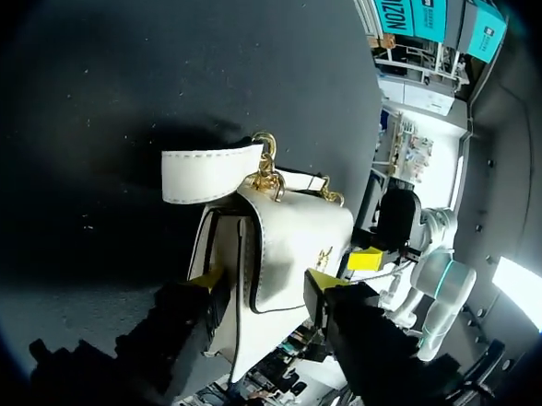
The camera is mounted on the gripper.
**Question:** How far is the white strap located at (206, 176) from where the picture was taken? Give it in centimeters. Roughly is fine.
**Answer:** About 8 cm from the camera.

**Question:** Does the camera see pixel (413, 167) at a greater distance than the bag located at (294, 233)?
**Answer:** yes

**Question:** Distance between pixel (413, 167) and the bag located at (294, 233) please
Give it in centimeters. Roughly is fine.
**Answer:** Roughly 485 cm.

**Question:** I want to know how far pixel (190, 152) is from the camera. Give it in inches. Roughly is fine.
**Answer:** Maybe 3 in.

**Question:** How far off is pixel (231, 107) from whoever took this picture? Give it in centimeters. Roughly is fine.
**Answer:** Its depth is about 10 cm.

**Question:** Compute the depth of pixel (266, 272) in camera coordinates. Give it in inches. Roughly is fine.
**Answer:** The camera is 4 in from pixel (266, 272).

